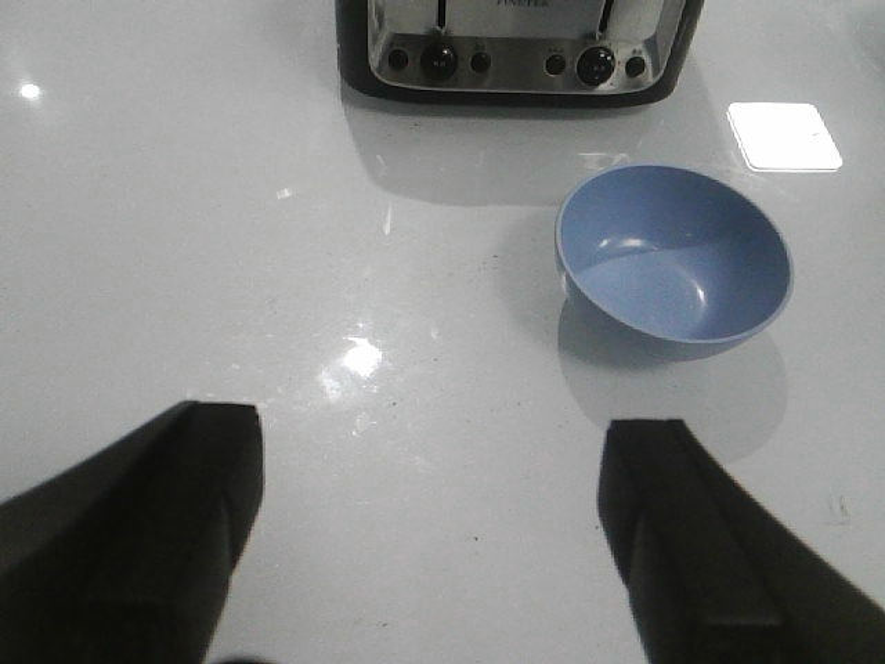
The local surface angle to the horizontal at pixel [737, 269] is 62°.
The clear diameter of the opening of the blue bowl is 13.0 cm.
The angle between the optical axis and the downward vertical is 33°.
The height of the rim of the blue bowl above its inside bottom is 5.7 cm.
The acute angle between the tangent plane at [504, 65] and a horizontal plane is 66°.
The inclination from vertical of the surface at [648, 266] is 81°.
